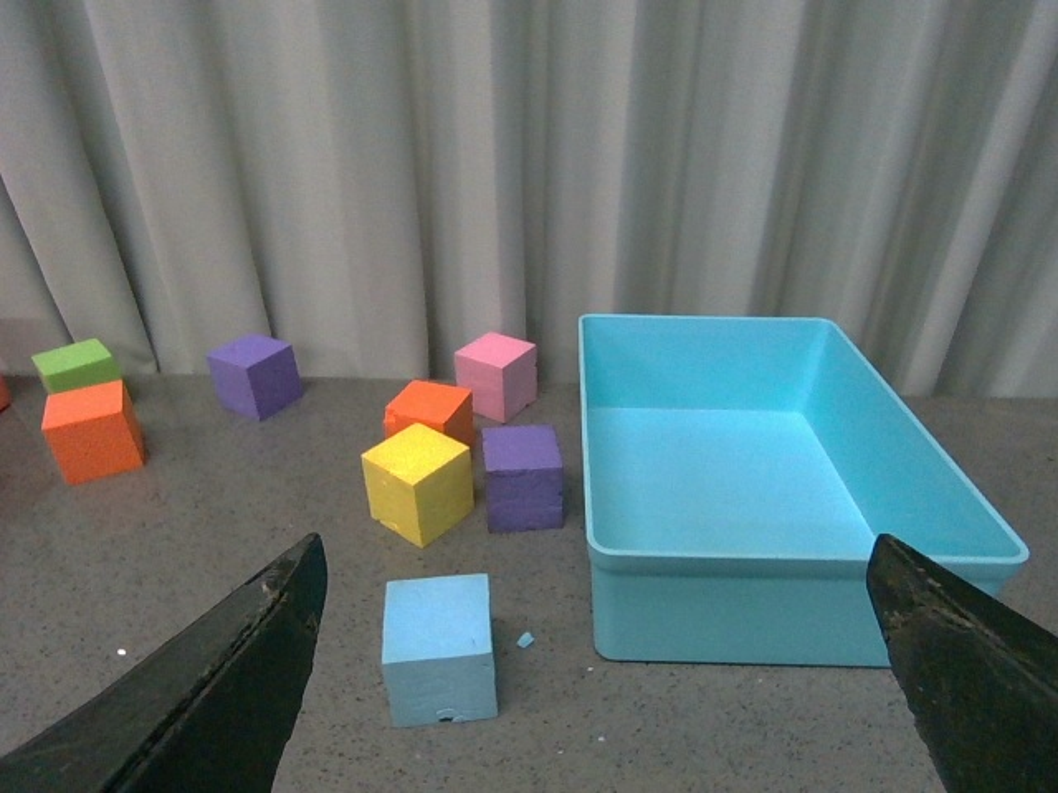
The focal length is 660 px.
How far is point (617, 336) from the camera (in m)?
0.642
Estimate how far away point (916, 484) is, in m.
0.450
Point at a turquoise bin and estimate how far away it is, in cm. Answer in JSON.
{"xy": [754, 455], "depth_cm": 59.9}
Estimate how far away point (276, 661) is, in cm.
8.3
